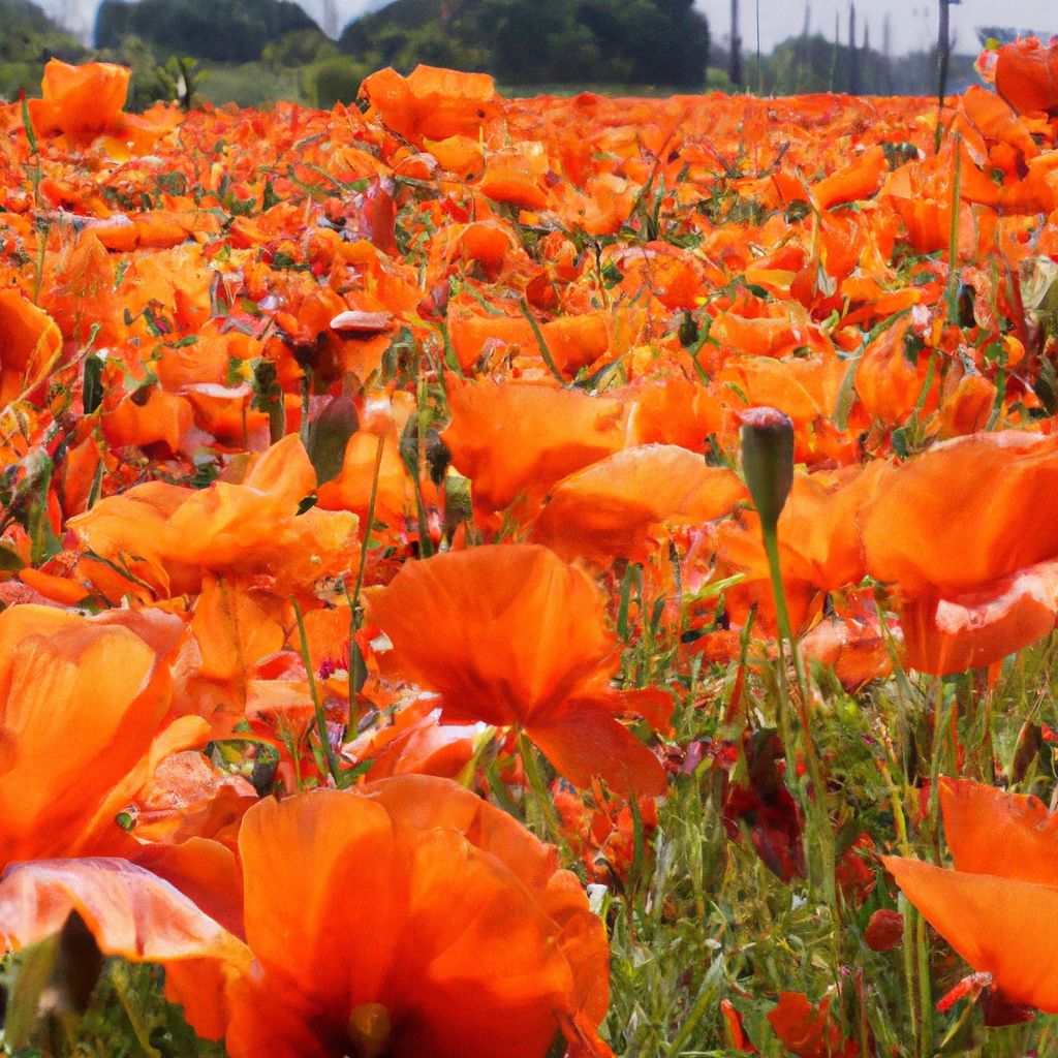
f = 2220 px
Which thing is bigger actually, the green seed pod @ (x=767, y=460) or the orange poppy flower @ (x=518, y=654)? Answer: The orange poppy flower
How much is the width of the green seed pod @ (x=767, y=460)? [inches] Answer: 0.4 in
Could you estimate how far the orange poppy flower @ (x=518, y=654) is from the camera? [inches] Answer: 20.1 in
